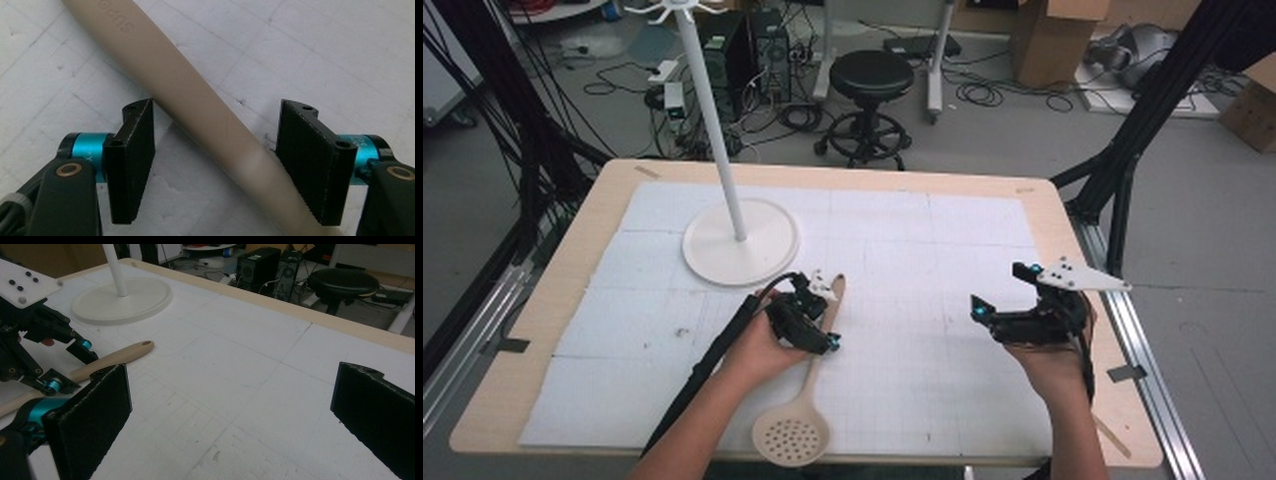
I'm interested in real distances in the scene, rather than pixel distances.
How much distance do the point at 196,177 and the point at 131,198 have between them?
0.128 feet

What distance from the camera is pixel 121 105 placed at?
11.1 centimetres

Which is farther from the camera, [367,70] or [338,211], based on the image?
[367,70]

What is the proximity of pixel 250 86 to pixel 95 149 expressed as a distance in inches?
2.78

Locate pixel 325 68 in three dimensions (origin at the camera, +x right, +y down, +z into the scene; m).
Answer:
(0.052, -0.022, 0.120)

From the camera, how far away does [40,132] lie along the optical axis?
106mm

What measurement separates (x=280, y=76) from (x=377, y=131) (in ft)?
0.150

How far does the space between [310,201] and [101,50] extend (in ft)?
0.330

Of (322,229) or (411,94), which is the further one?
(411,94)

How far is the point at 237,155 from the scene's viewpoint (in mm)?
86

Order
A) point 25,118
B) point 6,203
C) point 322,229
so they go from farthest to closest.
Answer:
point 25,118 > point 322,229 > point 6,203

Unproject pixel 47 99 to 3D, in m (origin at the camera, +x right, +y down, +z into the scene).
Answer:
(-0.068, -0.008, 0.109)

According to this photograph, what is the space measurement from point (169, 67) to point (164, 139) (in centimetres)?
3.2

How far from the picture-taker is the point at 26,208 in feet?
0.203

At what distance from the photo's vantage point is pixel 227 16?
0.123 metres

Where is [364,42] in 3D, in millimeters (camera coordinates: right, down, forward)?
(71, -34, 124)

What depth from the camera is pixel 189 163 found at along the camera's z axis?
4.21 inches

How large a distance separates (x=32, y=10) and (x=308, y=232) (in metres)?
0.145

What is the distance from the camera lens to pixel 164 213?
10.2 cm

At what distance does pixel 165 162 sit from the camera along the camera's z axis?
106 millimetres

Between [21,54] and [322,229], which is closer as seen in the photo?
[322,229]

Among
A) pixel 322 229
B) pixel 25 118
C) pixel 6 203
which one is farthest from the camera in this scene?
pixel 25 118

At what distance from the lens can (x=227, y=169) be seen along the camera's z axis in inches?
3.58
